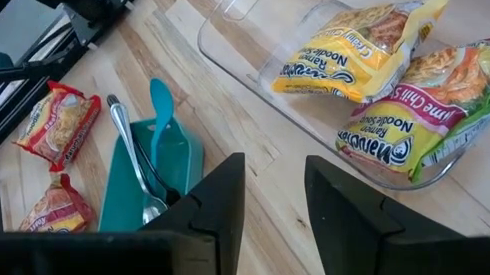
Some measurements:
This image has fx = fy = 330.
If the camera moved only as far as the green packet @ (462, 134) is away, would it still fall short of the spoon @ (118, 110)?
Yes.
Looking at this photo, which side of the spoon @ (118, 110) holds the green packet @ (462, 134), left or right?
Right.
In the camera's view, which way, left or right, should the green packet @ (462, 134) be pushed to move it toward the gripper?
Left.
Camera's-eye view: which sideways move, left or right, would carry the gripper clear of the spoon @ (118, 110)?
Right.
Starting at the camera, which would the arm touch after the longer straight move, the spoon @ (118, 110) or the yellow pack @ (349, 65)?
The spoon.
